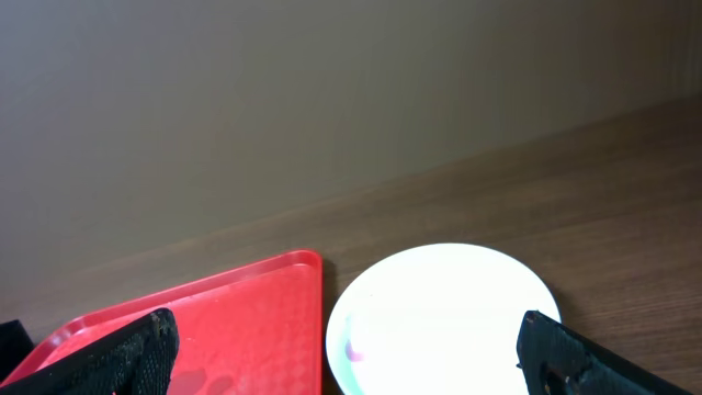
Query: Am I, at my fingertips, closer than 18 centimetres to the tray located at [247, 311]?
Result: no
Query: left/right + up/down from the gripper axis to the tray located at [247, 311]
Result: 12.1 centimetres to the left / 22.7 centimetres down
